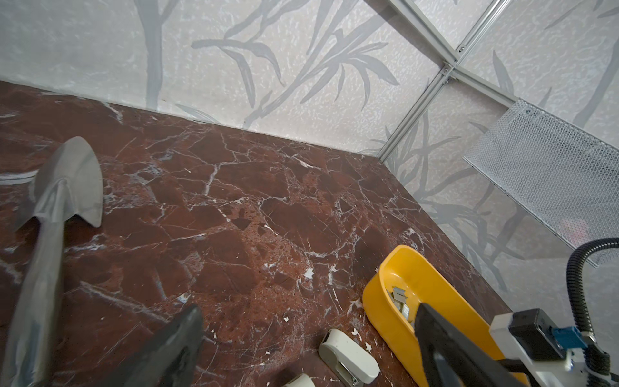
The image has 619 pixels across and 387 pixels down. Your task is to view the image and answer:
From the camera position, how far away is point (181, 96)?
471 mm

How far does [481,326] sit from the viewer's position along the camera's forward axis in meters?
0.367

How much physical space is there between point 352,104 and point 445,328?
70.4 centimetres

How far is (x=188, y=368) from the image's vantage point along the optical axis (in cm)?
8.4

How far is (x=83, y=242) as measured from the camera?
0.233m

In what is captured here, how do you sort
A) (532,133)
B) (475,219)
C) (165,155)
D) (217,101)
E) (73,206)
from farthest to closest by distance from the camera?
(475,219) > (532,133) > (217,101) > (165,155) > (73,206)

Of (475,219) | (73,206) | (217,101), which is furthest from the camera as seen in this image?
(475,219)

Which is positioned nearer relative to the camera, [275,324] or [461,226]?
[275,324]

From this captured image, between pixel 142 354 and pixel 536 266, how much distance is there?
86.8 centimetres

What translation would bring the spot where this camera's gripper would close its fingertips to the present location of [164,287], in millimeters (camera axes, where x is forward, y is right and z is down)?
(146, -159, 48)

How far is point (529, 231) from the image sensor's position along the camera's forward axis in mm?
605

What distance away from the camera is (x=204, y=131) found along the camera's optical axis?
46.3 cm

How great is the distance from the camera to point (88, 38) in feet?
1.164

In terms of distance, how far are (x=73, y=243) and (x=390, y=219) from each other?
1.949 ft

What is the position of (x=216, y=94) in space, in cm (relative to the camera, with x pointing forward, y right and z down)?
(50.0, -21.2, -21.0)

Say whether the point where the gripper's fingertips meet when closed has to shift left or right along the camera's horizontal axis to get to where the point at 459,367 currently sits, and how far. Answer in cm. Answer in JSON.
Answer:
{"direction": "right", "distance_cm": 4.7}

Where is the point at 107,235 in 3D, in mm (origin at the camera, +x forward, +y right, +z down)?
(248, -229, 46)

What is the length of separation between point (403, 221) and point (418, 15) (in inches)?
19.63

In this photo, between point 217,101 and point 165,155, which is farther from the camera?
point 217,101

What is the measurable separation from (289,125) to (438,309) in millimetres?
548

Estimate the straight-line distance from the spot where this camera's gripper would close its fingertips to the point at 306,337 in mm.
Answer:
220

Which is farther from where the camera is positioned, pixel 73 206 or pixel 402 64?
pixel 402 64

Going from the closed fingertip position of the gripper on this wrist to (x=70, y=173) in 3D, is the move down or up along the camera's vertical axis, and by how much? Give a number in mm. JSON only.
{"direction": "up", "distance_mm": 72}

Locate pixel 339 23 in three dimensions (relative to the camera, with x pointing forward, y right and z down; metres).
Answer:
(0.515, 0.074, -0.375)

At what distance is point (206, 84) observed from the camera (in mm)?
478

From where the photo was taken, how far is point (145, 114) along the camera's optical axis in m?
0.413

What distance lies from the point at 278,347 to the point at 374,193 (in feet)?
1.621
